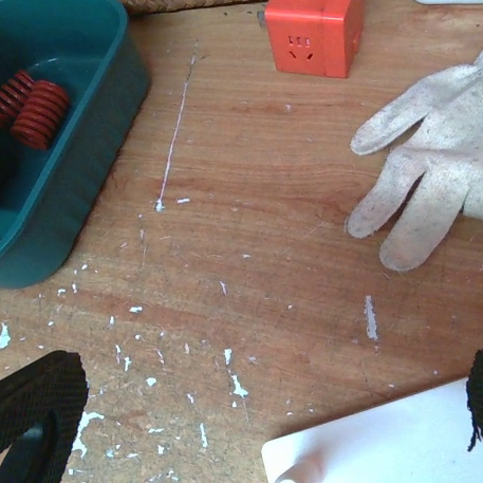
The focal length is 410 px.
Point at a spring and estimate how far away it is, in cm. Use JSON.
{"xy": [35, 128], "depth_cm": 33.2}
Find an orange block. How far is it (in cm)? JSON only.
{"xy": [314, 13], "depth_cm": 28.0}
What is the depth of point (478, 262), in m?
0.250
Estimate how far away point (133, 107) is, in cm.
33.6
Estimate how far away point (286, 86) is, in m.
0.335
